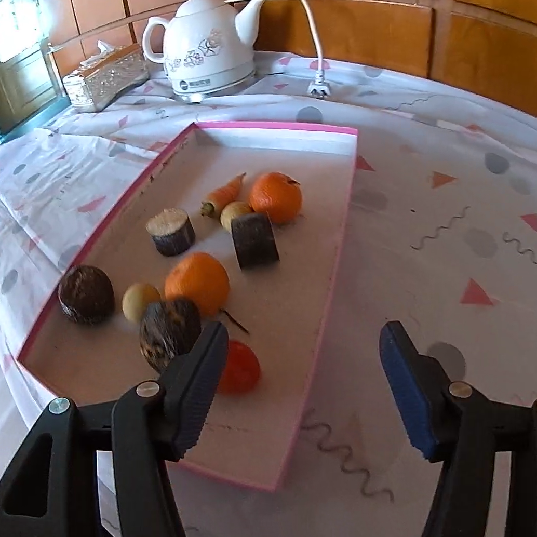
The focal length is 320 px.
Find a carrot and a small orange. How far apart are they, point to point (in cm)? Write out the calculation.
Carrot: at (227, 193), depth ≈ 25.2 cm
Small orange: at (277, 196), depth ≈ 22.6 cm
Difference across the image ≈ 4.3 cm
Depth difference = 25.2 − 22.6 = 2.6 cm
Straight-line distance = √(difference across the image² + depth difference²) = √(4.3² + 2.6²) = 5.0 cm
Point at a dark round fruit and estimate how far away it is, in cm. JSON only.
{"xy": [86, 290], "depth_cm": 17.6}
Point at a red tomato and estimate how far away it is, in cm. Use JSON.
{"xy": [242, 372], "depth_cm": 15.1}
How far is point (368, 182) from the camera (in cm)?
28.7
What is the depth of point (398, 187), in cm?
28.3
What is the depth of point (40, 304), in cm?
20.4
